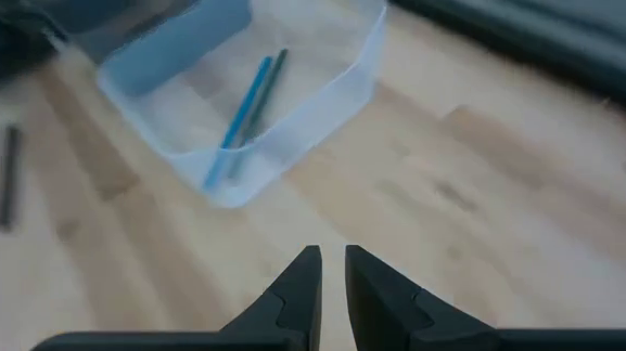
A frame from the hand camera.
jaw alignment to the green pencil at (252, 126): 0.053 m to the left, then 0.005 m up
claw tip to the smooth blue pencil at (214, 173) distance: 0.160 m
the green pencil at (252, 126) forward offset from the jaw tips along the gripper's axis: 0.225 m
